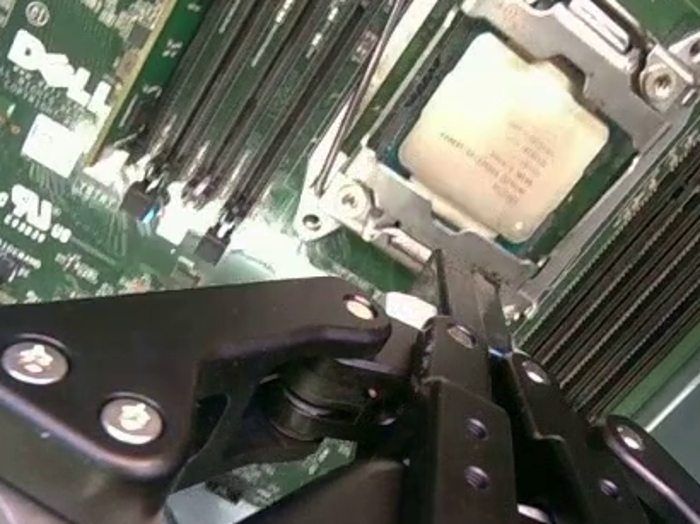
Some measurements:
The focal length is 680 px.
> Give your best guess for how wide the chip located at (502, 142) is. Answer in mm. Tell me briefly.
It measures about 44 mm.
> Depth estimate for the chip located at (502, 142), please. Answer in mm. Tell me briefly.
Somewhere near 173 mm.
